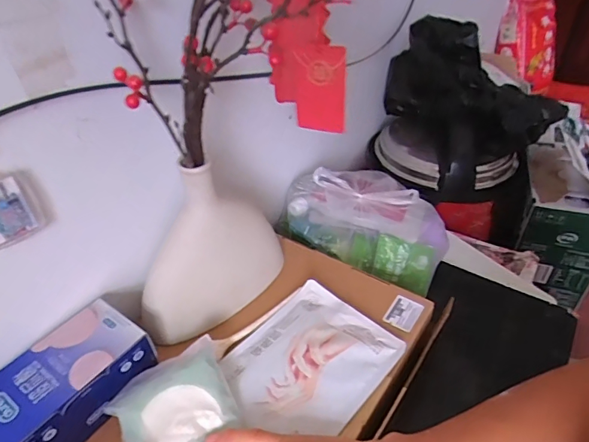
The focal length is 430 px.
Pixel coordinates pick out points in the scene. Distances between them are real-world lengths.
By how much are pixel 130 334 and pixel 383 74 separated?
65.8cm

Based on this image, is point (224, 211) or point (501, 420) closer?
point (501, 420)

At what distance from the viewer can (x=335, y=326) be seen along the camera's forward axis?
433 millimetres

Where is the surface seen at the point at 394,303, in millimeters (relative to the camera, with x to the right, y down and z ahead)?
(109, 90, 462)

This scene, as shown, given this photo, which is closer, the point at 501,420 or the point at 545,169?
the point at 501,420

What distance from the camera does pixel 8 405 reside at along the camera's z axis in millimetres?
320

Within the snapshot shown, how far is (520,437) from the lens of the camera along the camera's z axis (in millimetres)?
310

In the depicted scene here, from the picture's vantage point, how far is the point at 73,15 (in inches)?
11.32

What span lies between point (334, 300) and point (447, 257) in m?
0.239

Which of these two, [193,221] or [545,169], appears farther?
[545,169]

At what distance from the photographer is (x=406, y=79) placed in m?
0.744

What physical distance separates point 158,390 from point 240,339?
9.8 centimetres

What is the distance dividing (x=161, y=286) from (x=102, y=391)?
0.098 metres

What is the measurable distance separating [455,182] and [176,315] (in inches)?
19.10

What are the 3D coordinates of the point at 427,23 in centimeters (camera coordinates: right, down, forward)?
(20.8, -30.9, 66.6)

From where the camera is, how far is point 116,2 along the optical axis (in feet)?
0.998

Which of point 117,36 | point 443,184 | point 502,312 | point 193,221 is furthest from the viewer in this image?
point 443,184

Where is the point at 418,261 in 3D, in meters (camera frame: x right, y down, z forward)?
(0.162, 0.053, 0.556)

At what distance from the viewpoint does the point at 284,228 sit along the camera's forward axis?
615 millimetres

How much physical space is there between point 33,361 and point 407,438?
0.306 m

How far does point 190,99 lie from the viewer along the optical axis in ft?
1.082

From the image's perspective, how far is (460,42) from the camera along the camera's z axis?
64.2 centimetres

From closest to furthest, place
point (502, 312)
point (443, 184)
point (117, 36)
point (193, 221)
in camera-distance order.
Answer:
point (117, 36)
point (193, 221)
point (502, 312)
point (443, 184)
